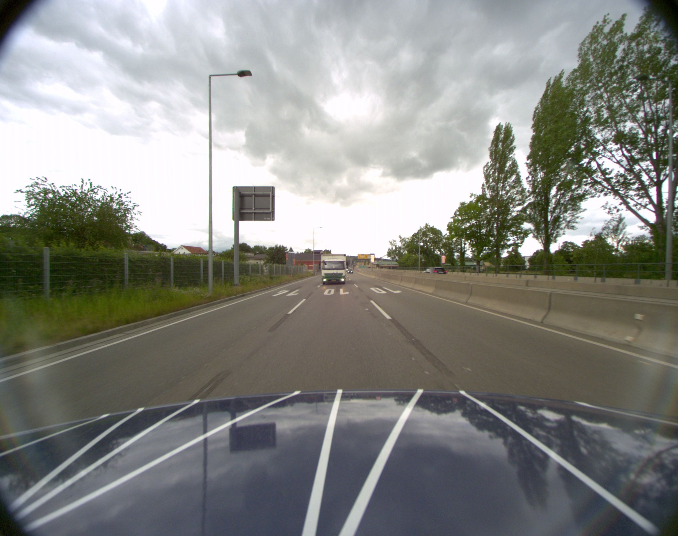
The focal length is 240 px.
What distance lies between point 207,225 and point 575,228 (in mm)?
30926

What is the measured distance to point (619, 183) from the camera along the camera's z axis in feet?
56.5

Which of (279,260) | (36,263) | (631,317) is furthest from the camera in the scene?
(279,260)

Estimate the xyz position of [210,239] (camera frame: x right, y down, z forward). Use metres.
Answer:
(-6.50, -1.55, 11.90)

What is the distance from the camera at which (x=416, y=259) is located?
73.9 m

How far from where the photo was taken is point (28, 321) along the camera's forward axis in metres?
5.61

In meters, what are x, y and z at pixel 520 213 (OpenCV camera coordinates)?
(21.70, -6.88, 28.73)

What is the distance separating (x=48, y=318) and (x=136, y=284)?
6.03 metres

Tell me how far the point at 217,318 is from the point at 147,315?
1964mm

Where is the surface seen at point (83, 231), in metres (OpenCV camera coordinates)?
(-26.82, -4.08, 24.89)

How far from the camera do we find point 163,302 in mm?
8699

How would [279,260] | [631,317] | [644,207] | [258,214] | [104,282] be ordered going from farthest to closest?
1. [279,260]
2. [644,207]
3. [258,214]
4. [104,282]
5. [631,317]

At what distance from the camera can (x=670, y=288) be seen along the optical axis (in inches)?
486

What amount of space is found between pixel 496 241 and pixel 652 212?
1480 centimetres

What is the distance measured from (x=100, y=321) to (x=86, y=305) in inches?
55.1

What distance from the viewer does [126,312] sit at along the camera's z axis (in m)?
7.04

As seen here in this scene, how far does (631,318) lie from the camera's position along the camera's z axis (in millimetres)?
4293

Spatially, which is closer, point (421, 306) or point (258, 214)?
point (421, 306)

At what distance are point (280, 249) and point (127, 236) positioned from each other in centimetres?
3035

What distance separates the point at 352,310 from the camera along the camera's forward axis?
9.16 metres

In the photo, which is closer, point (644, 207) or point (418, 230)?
point (644, 207)

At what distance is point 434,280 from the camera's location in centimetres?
1320

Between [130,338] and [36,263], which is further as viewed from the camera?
[36,263]
